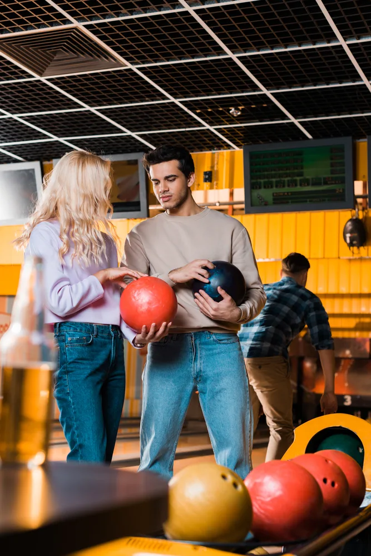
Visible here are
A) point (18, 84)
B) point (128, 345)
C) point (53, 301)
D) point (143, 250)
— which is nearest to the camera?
point (53, 301)

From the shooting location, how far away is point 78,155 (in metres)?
2.50

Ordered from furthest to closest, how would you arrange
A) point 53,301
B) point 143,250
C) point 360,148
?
point 360,148
point 143,250
point 53,301

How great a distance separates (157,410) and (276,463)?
1.18 metres

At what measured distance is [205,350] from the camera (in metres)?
2.69

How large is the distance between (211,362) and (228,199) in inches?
165

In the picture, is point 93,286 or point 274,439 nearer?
point 93,286

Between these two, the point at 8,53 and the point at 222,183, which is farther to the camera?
the point at 222,183

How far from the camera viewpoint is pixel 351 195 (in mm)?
5652

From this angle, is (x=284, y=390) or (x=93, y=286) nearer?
(x=93, y=286)

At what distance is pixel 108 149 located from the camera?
6.68m

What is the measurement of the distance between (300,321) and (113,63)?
2.30m

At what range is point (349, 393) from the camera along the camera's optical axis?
7.04m

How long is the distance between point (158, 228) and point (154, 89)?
2.50m

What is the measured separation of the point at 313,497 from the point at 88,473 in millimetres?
828

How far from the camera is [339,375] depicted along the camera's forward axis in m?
7.18

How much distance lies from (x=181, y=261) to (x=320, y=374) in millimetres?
5003

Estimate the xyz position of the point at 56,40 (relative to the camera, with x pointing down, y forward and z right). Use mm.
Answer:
(-1585, 4340, -861)

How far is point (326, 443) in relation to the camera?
7.75 ft

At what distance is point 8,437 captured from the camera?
0.81m

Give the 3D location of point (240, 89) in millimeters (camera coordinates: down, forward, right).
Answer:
(-1448, 5008, 420)

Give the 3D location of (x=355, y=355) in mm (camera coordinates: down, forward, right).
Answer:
(942, 7918, 2073)

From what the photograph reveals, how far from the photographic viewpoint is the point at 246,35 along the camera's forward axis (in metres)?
4.09
